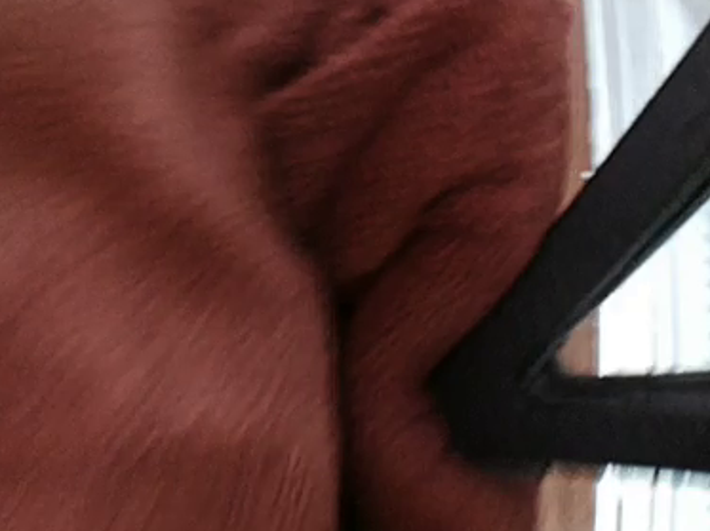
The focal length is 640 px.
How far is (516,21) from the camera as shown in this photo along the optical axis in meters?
0.08

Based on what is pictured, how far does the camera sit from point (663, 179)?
0.213 feet

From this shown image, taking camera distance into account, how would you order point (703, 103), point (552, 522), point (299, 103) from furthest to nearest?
1. point (552, 522)
2. point (299, 103)
3. point (703, 103)

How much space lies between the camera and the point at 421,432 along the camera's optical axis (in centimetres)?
8.6

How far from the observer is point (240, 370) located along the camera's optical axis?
76 millimetres

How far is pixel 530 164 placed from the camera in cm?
8.3

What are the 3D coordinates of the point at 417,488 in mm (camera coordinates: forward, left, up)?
(84, -8, -30)

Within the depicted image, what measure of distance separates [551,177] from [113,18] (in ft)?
0.20

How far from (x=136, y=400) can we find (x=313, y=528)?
1.15 inches

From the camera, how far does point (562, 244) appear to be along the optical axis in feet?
0.25

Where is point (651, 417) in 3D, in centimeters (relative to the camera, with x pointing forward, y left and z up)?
(6.9, -3.5, -1.8)

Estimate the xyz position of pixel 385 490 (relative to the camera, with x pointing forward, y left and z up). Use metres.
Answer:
(0.084, -0.004, -0.031)

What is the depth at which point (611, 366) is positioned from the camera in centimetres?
17.8

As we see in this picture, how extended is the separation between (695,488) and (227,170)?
0.770ft

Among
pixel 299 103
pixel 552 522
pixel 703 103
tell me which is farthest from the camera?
pixel 552 522

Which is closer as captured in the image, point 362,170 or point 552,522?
point 362,170

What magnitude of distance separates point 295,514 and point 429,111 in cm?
5.5

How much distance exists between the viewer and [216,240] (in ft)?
0.25

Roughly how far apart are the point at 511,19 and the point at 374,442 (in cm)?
6.2

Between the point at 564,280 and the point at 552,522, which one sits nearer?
the point at 564,280

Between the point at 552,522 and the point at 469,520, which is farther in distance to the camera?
the point at 552,522

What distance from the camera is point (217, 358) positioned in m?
0.07
